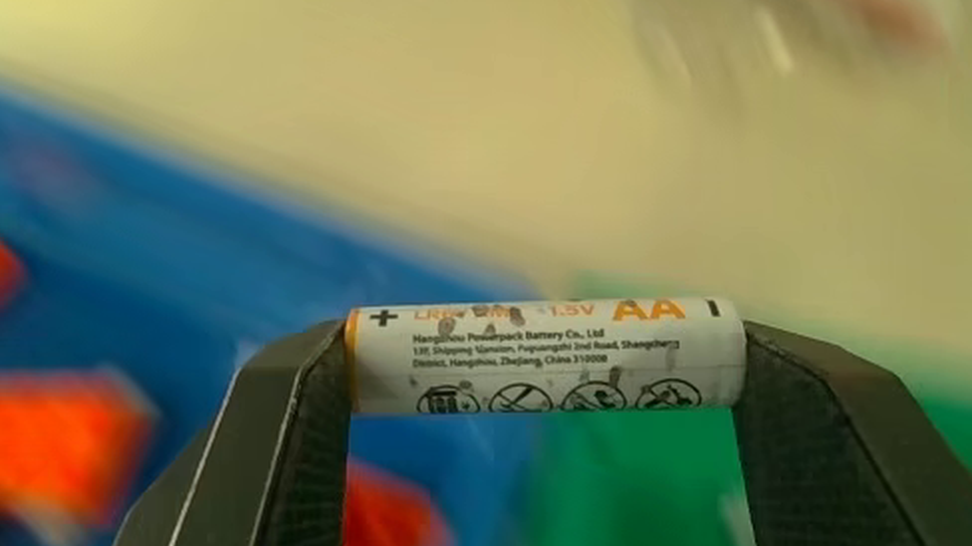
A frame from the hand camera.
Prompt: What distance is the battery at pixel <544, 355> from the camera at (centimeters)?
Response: approx. 9.4 cm

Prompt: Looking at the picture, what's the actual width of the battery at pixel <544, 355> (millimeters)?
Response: approx. 13 mm

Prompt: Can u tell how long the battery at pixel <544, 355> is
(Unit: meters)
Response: approx. 0.046 m

